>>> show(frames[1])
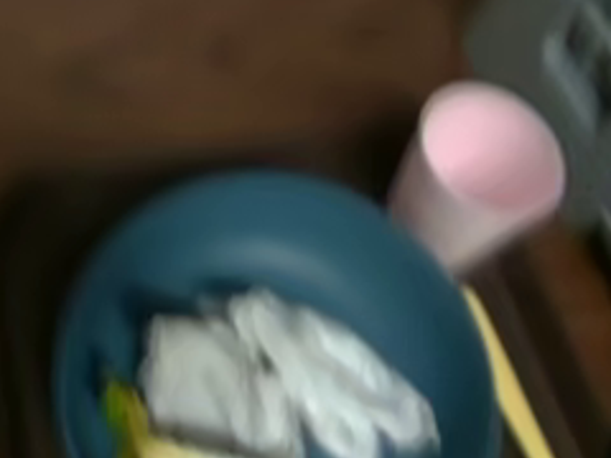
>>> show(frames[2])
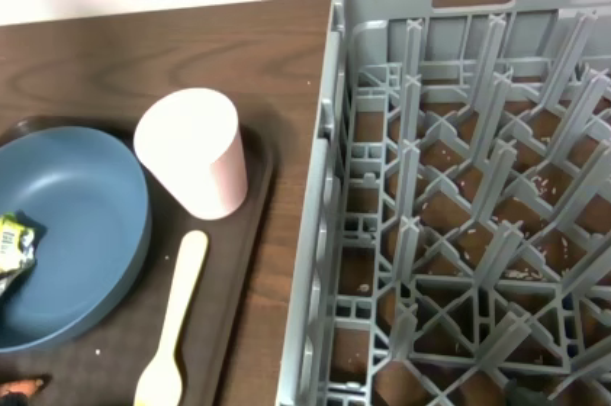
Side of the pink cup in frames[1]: right.
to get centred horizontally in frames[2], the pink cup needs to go right.
